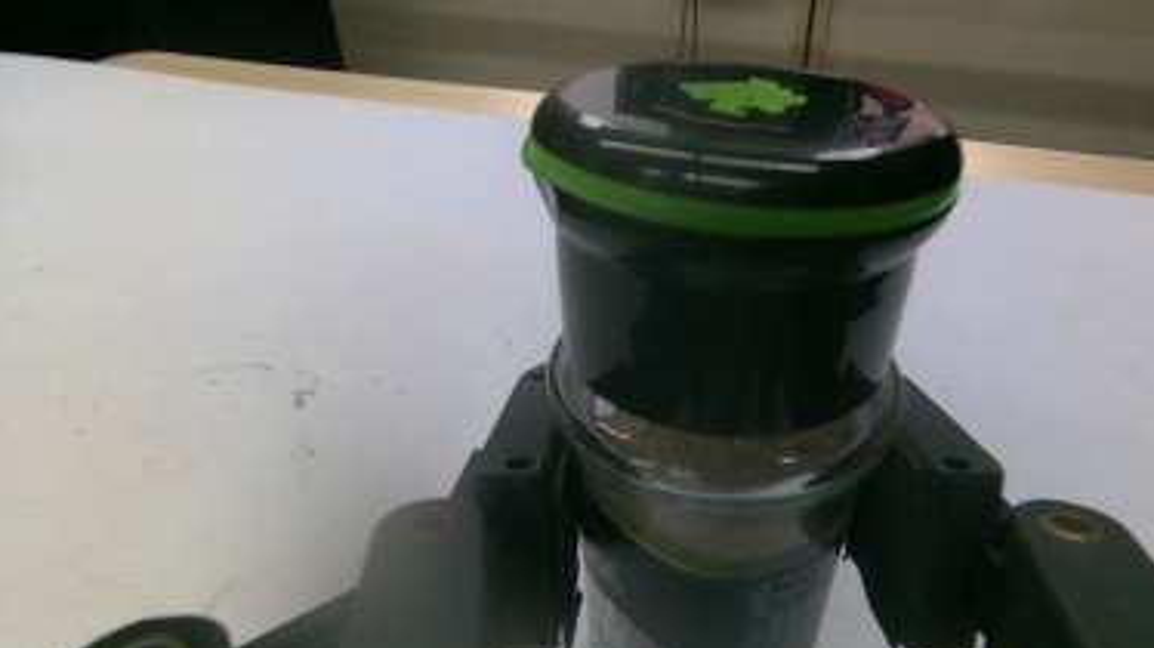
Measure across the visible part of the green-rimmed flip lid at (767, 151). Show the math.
Physical size ≈ 3.4 cm
Opposite edges: (532, 136), (957, 164)
Apparent size = √((957 - 532)² + (164 - 136)²) = 426 px
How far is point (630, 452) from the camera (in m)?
0.066
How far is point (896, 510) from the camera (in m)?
0.075
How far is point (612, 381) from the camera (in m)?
0.066
